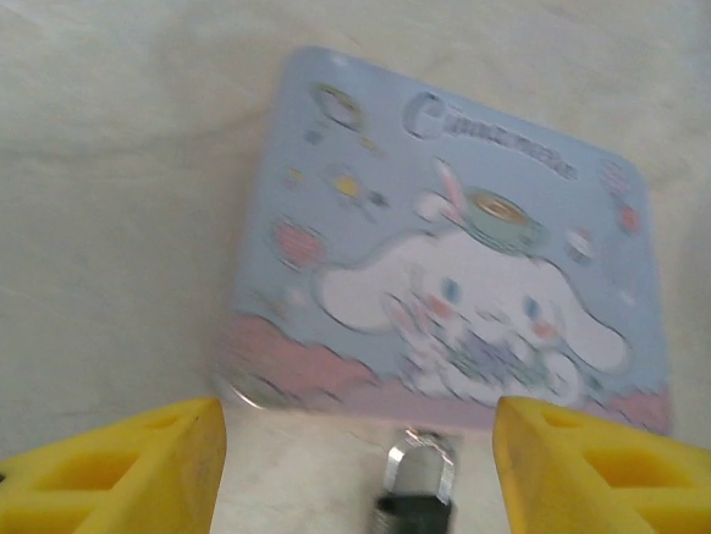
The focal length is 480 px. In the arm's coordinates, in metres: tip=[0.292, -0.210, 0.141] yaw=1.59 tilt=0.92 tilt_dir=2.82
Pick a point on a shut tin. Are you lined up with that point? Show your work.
Shut tin: pixel (461, 241)
Where the gripper would land if lowered vertically: (241, 432)
Offset right in the image ≈ 0.059 m
Offset up in the image ≈ 0.063 m
Image right, in the arm's axes = (cos(yaw), sin(yaw)) = (cos(1.59), sin(1.59)) = (-0.019, 1.000)
Image up, in the arm's axes = (-sin(yaw), cos(yaw)) = (-1.000, -0.019)
Move = offset right · image right + offset up · image up = 0.059 · (-0.019, 1.000) + 0.063 · (-1.000, -0.019) = (-0.064, 0.058) m
Target = tip + move = (0.292, -0.210) + (-0.064, 0.058) = (0.228, -0.152) m
Distance to move = √((-0.064)² + 0.058²) = 0.086 m
Lined up (within 0.02 m)? 0.086 ≥ 0.02, so no
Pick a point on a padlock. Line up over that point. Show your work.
Padlock: pixel (414, 491)
Where the gripper would land if lowered vertically: (241, 432)
Offset right in the image ≈ 0.080 m
Offset up in the image ≈ -0.026 m
Image right, in the arm's axes = (cos(yaw), sin(yaw)) = (cos(1.59), sin(1.59)) = (-0.019, 1.000)
Image up, in the arm's axes = (-sin(yaw), cos(yaw)) = (-1.000, -0.019)
Move = offset right · image right + offset up · image up = 0.080 · (-0.019, 1.000) + (-0.026) · (-1.000, -0.019) = (0.024, 0.080) m
Target = tip + move = (0.292, -0.210) + (0.024, 0.080) = (0.316, -0.130) m
Distance to move = √(0.024² + 0.080²) = 0.084 m
Lined up before moving (within 0.02 m)? 0.084 ≥ 0.02, so no
